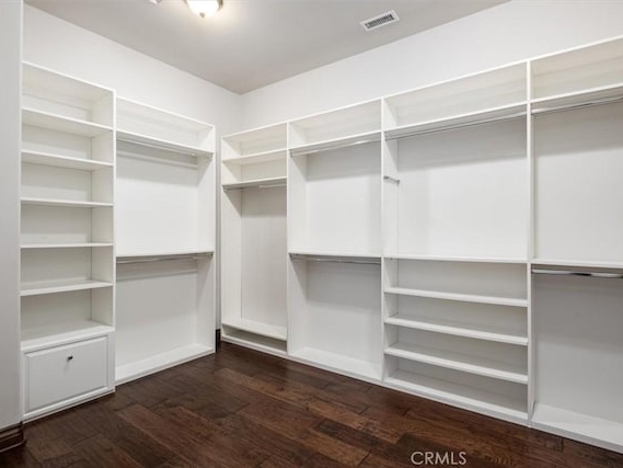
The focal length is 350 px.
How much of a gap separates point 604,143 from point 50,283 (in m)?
4.03

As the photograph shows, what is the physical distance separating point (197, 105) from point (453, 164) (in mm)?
2866

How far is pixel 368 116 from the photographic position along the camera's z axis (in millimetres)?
3211

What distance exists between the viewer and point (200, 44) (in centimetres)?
327

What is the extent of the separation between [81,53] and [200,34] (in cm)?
102

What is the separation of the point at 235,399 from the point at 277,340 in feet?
3.66

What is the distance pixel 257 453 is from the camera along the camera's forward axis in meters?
2.02

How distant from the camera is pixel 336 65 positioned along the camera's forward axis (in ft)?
11.6

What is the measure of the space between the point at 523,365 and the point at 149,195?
3496mm

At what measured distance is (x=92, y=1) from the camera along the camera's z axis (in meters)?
2.67

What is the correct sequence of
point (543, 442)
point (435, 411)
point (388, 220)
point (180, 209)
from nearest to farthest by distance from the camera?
point (543, 442)
point (435, 411)
point (388, 220)
point (180, 209)

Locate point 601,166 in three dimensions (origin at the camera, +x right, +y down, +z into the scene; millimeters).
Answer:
(1856, -434, 2191)

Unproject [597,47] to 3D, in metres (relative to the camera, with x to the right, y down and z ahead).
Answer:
(1.67, -1.09, 2.00)

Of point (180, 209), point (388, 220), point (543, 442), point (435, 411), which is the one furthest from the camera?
point (180, 209)

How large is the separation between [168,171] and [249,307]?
174cm

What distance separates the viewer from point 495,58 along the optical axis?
8.67 ft

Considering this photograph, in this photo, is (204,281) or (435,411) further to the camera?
(204,281)

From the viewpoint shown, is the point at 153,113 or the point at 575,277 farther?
the point at 153,113

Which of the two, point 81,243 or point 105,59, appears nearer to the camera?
point 81,243

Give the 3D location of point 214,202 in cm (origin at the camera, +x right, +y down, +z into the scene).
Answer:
(-101, -33, 365)

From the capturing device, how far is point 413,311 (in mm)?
2955

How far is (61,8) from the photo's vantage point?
277 cm

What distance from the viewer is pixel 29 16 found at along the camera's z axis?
2744mm
